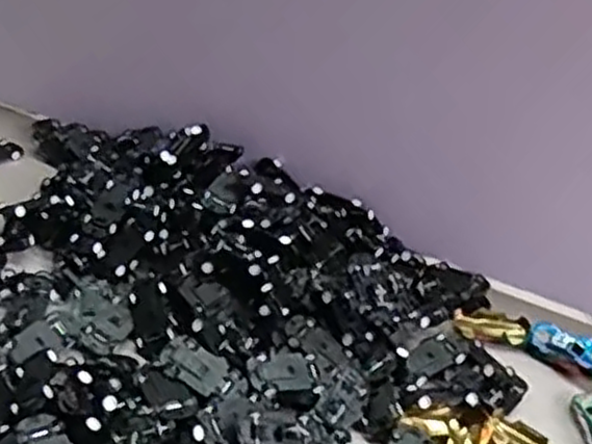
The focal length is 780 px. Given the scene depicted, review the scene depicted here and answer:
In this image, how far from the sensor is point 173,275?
0.634m

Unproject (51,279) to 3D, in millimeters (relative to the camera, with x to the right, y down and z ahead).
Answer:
(-205, 48, 646)

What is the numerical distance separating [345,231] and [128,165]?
0.212 metres

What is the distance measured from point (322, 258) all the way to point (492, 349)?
0.163 m

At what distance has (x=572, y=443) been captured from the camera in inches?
23.83

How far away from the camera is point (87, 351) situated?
59.7 cm

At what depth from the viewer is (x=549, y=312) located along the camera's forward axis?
704mm

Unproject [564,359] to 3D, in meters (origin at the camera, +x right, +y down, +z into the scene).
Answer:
(0.224, 0.115, 0.661)

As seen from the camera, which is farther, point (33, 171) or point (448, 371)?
point (33, 171)

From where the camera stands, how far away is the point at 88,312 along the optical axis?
622 mm

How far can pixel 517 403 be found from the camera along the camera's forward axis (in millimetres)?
619

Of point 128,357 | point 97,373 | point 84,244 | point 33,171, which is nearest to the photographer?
point 97,373

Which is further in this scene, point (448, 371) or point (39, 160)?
point (39, 160)

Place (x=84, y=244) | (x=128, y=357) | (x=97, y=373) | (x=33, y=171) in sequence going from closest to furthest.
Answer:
(x=97, y=373) < (x=128, y=357) < (x=84, y=244) < (x=33, y=171)

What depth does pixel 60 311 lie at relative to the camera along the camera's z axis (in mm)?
613

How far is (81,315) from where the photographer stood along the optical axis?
61.8cm

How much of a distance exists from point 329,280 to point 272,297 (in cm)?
6.2

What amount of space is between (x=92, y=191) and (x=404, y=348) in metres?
0.311

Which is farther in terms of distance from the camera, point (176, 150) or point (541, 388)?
point (176, 150)

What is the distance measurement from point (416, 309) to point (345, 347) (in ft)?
0.289

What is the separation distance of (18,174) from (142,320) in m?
0.247

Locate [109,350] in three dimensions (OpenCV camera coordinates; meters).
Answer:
(-0.145, 0.100, 0.600)

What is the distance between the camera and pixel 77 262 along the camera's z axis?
0.659 m
